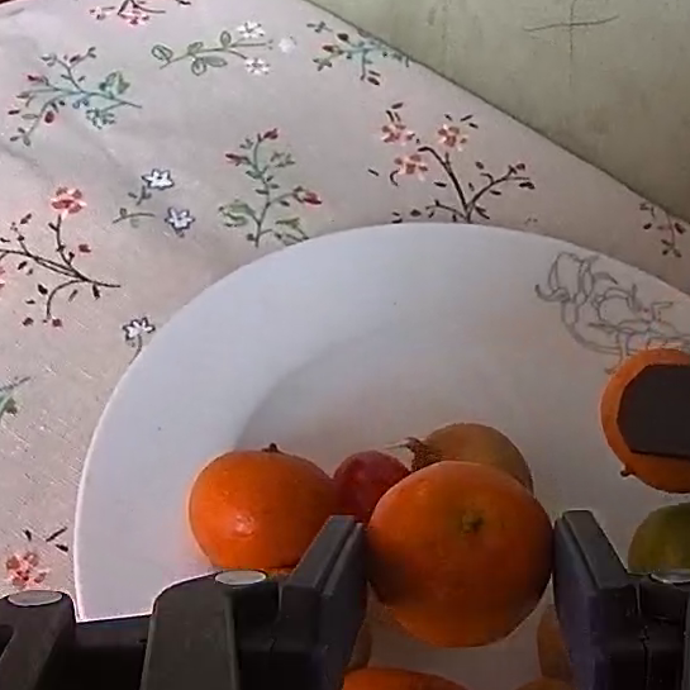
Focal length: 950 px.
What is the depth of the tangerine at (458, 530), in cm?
15.3
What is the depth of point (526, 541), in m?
0.144
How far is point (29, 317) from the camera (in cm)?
23.6
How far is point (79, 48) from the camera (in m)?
0.314
